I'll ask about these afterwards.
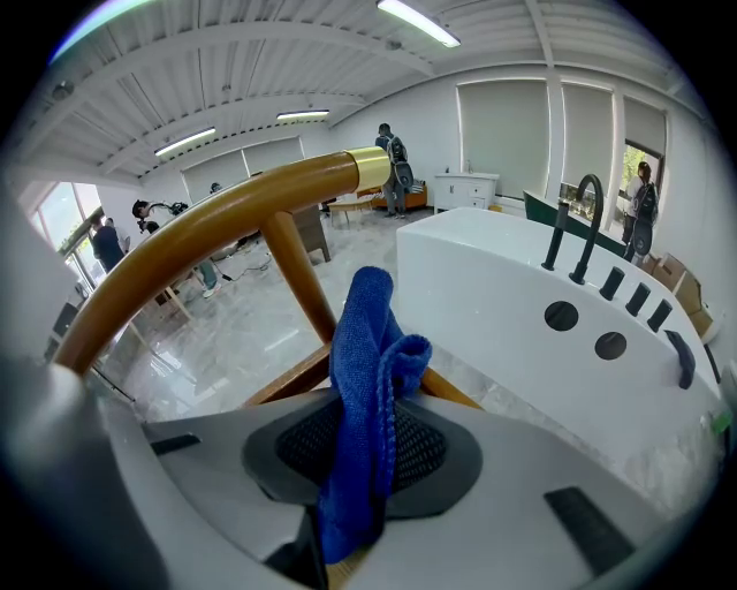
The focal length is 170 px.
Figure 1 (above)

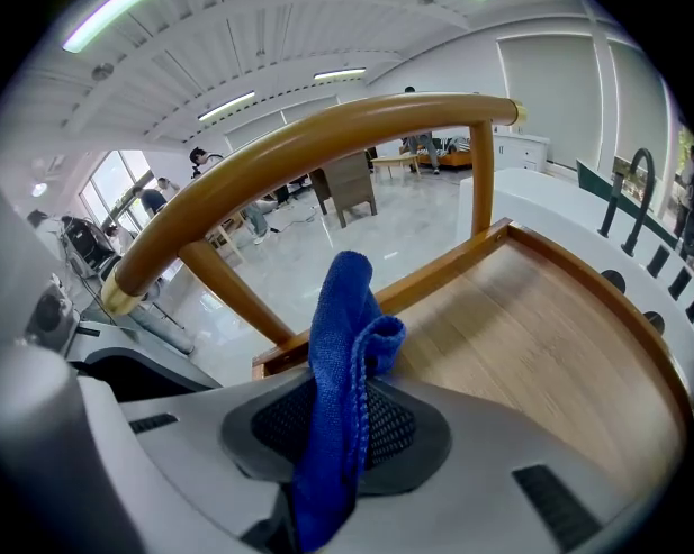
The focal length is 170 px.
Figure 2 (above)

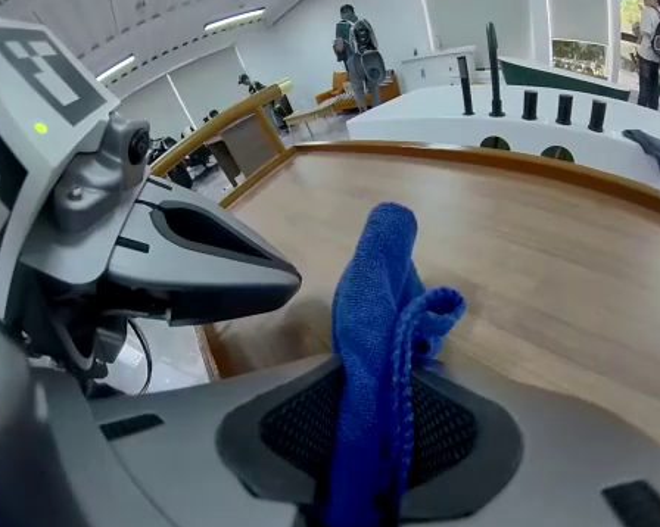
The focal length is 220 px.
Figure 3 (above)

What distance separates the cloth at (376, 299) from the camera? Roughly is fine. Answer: The camera is 98 mm from the cloth at (376, 299).
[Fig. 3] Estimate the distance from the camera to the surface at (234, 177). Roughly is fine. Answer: The surface at (234, 177) sits about 2263 mm away.
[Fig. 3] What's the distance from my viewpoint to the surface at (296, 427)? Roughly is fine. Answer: Roughly 70 mm.
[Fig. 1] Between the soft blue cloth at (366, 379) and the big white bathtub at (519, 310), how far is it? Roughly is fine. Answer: ~622 mm
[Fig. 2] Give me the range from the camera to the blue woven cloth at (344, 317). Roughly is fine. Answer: I'd estimate 101 mm.
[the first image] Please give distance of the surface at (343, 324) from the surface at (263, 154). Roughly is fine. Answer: About 5561 mm apart.
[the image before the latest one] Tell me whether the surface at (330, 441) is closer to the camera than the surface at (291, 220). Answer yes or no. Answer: Yes
